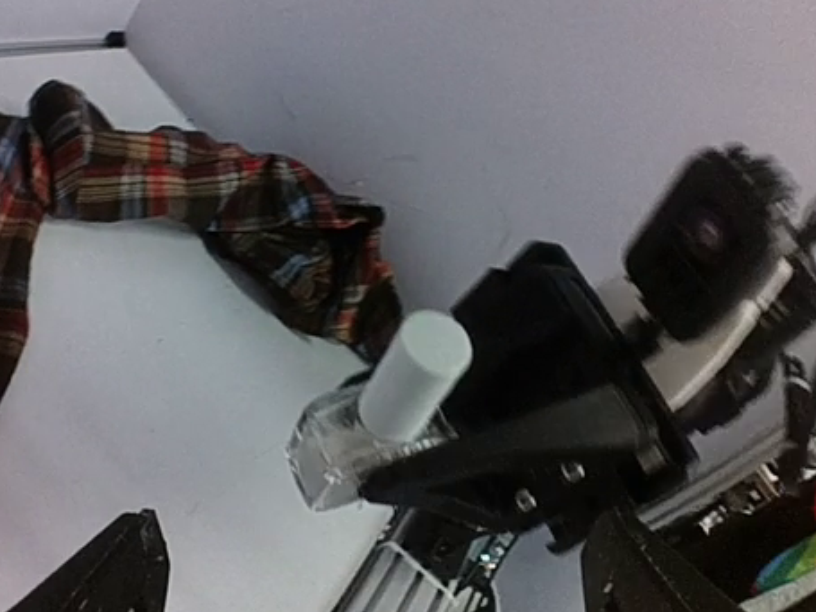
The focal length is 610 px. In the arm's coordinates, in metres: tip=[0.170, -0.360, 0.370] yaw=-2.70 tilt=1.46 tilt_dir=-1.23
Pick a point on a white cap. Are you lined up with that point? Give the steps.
White cap: pixel (427, 356)
Going straight down, the gripper lands: below the image
Offset right in the image: about 0.001 m
Offset up in the image: about 0.037 m
Image right, in the arm's axes = (cos(yaw), sin(yaw)) = (cos(-2.70), sin(-2.70)) = (-0.904, -0.427)
Image up, in the arm's axes = (-sin(yaw), cos(yaw)) = (0.427, -0.904)
Move = offset right * image right + offset up * image up = 0.001 * (-0.904, -0.427) + 0.037 * (0.427, -0.904) = (0.015, -0.034) m
Goal = tip + move = (0.170, -0.360) + (0.015, -0.034) = (0.185, -0.394) m
Length of the move = sqrt(0.015^2 + (-0.034)^2) = 0.037 m
Lined up (within 0.02 m)? 0.037 >= 0.02, so no
